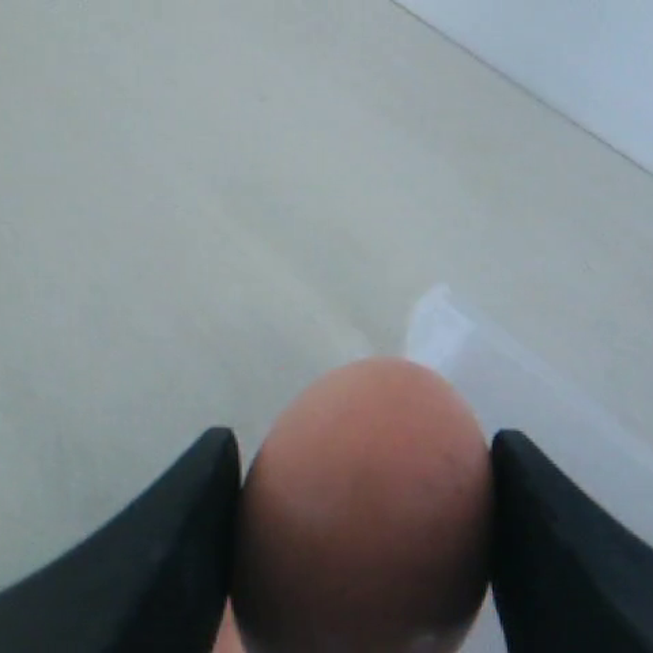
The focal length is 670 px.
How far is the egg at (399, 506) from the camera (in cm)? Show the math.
Actual span ≈ 3.9 cm
Edges: (240, 506), (491, 506)
Apparent span = 491 - 240 = 251 px
Depth = focal length · actual span / apparent span = 670 · 3.9 / 251 = 10.4 cm
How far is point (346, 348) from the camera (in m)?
0.36
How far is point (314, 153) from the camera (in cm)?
44.6
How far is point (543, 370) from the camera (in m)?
0.36
